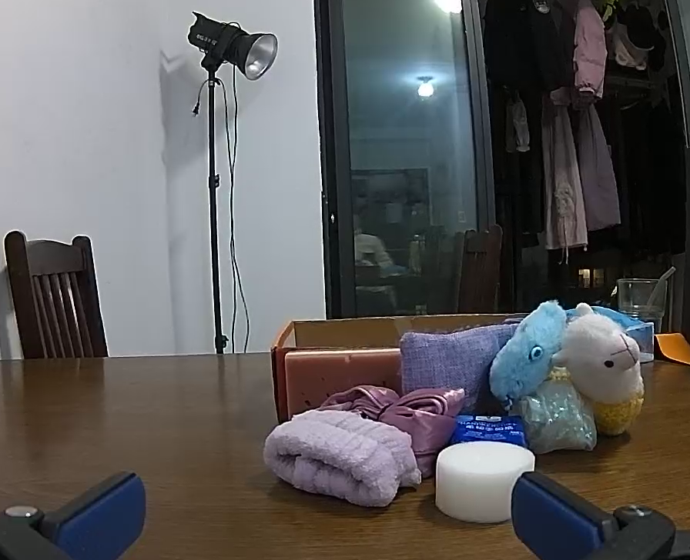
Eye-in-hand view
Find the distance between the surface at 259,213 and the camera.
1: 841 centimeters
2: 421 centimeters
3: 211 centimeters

3

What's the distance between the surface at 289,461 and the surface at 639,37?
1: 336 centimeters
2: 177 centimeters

1

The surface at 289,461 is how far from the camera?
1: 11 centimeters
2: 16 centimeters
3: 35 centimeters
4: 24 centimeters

3

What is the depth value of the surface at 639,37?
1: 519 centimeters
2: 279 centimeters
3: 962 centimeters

2

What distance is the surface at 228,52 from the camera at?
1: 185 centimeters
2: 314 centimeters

1

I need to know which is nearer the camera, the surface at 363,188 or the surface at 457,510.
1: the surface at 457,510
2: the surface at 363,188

1

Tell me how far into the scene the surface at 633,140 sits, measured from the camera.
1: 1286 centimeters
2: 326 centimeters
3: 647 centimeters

2

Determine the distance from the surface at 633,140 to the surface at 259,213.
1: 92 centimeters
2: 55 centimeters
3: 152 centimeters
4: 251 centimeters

4

